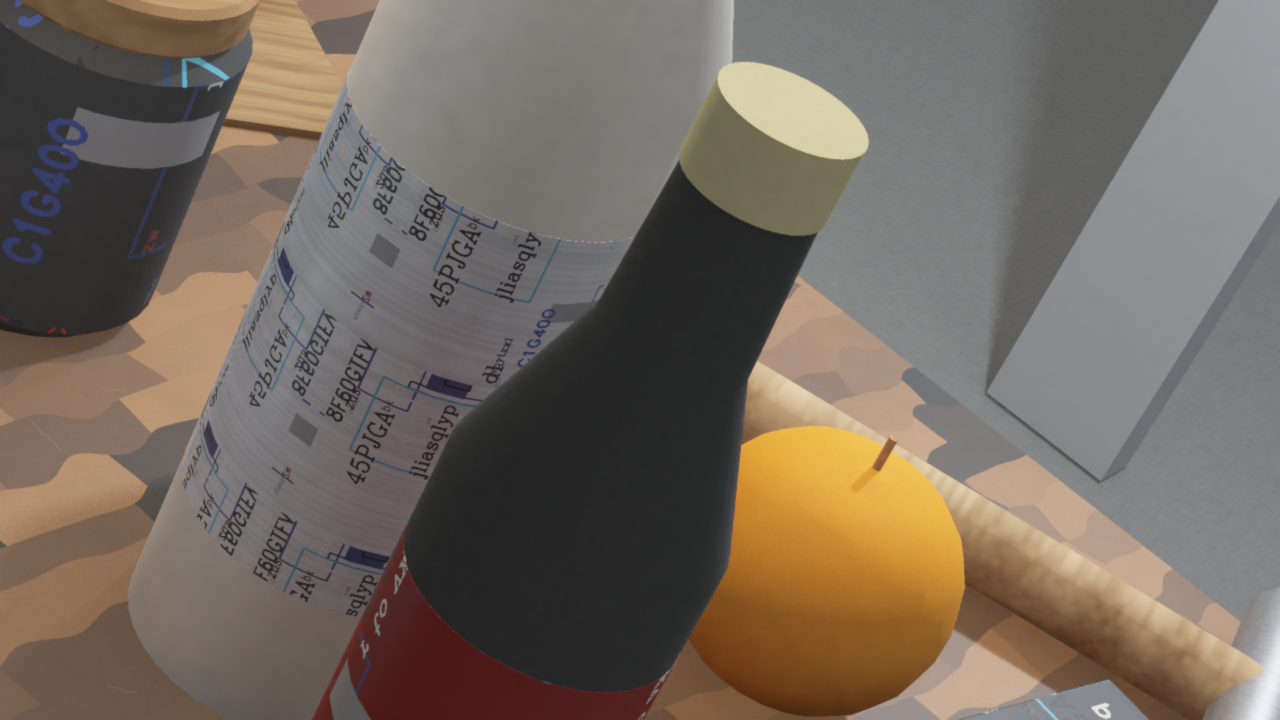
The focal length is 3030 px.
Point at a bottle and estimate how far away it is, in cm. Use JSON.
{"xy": [609, 447], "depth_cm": 55.9}
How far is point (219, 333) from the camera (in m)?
0.840
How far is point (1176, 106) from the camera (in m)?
2.221
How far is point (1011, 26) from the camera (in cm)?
302.6
